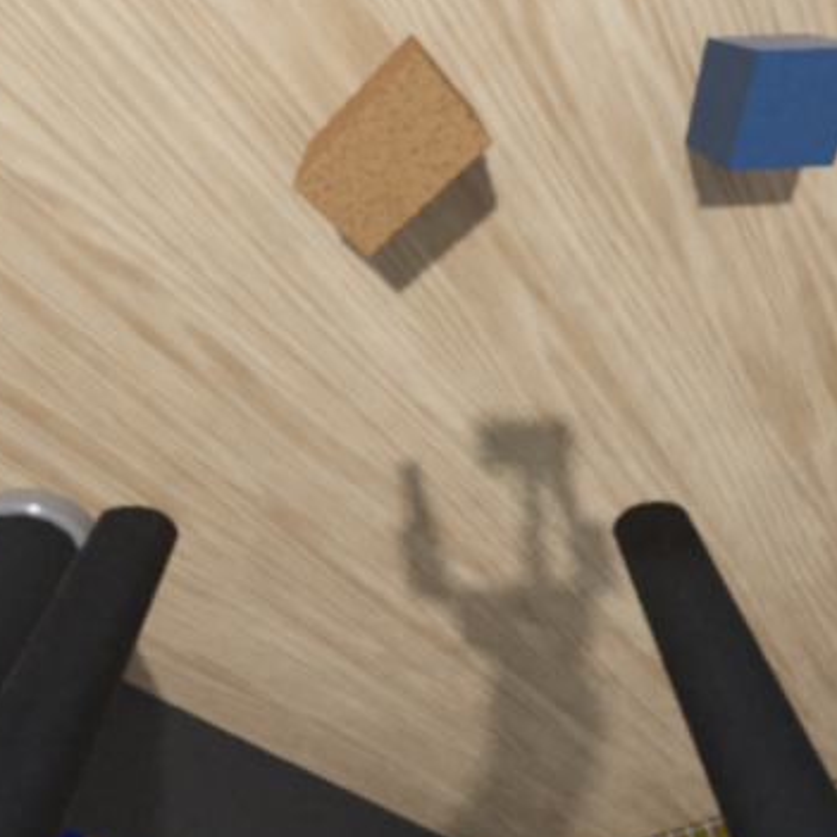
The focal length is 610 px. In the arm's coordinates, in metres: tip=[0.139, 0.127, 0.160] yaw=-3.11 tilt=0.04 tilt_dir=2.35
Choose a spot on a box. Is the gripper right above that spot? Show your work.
Box: pixel (389, 149)
Where the gripper would land: (387, 178)
Offset right in the picture ≈ 0.001 m
Offset up in the picture ≈ 0.012 m
Picture right, in the arm's axes = (cos(yaw), sin(yaw)) = (cos(-3.11), sin(-3.11)) = (-1.000, -0.032)
Picture up, in the arm's axes = (-sin(yaw), cos(yaw)) = (0.032, -1.000)
Move = offset right × picture right + offset up × picture up = 0.001 × (-1.000, -0.032) + 0.012 × (0.032, -1.000) = (-0.001, -0.012) m
New position = tip + move = (0.139, 0.127) + (-0.001, -0.012) = (0.138, 0.115) m
Length of the move = √((-0.001)² + (-0.012)²) = 0.012 m
Lined up (within 0.02 m)? 0.012 < 0.02, so yes
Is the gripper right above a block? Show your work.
Block: pixel (776, 98)
Where the gripper would land: (387, 178)
Offset right in the picture ≈ 0.186 m
Offset up in the picture ≈ 0.029 m
Picture right, in the arm's axes = (cos(yaw), sin(yaw)) = (cos(-3.11), sin(-3.11)) = (-1.000, -0.032)
Picture up, in the arm's axes = (-sin(yaw), cos(yaw)) = (0.032, -1.000)
Move = offset right × picture right + offset up × picture up = 0.186 × (-1.000, -0.032) + 0.029 × (0.032, -1.000) = (-0.185, -0.035) m
New position = tip + move = (0.139, 0.127) + (-0.185, -0.035) = (-0.046, 0.092) m
Length of the move = √((-0.185)² + (-0.035)²) = 0.188 m
Lined up (within 0.02 m)? 0.188 ≥ 0.02, so no
